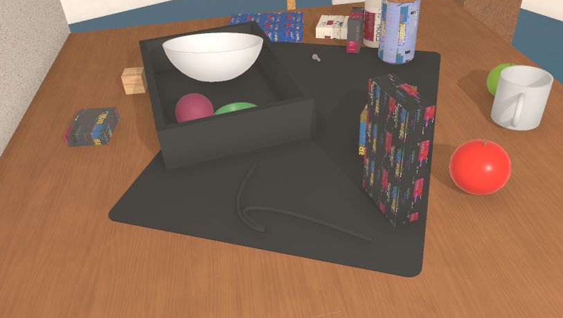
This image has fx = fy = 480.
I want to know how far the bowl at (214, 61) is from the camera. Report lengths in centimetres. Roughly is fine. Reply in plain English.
The bowl at (214, 61) sits about 85 centimeters away.
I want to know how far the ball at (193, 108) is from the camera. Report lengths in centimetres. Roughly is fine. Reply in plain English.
The ball at (193, 108) sits about 81 centimeters away.
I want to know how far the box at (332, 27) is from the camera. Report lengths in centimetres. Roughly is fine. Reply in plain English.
The box at (332, 27) sits about 116 centimeters away.
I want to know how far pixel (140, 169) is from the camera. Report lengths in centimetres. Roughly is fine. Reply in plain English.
Pixel (140, 169) sits about 79 centimeters away.
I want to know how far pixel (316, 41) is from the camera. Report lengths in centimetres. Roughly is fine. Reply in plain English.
Pixel (316, 41) sits about 116 centimeters away.
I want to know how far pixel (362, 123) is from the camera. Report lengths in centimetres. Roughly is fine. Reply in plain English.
Pixel (362, 123) sits about 75 centimeters away.
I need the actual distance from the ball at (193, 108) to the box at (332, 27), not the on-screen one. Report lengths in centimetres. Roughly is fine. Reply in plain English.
The distance is about 49 centimeters.
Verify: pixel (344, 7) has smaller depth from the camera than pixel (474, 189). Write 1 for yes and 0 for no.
0
